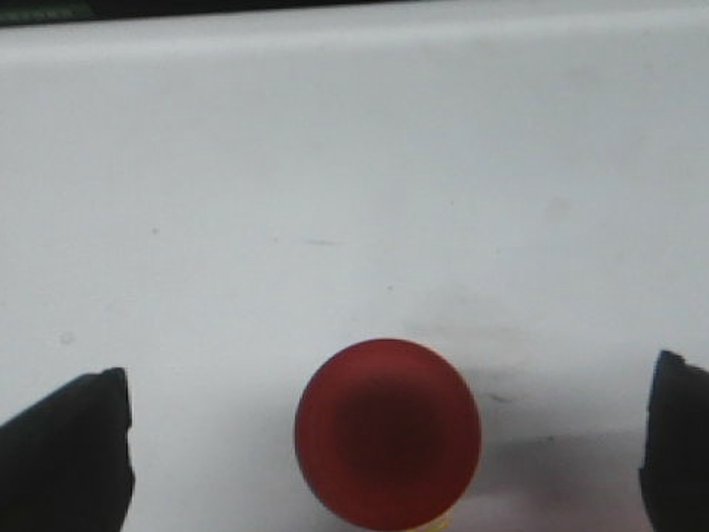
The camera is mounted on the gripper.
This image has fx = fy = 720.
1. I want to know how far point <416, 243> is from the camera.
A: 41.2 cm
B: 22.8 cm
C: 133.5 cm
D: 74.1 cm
B: 22.8 cm
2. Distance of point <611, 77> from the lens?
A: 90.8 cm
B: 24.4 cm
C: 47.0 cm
B: 24.4 cm
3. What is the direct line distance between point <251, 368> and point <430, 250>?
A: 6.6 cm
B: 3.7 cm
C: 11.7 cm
A: 6.6 cm
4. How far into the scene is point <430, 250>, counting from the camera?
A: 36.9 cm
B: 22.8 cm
B: 22.8 cm
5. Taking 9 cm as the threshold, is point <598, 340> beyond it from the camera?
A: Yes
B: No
A: Yes
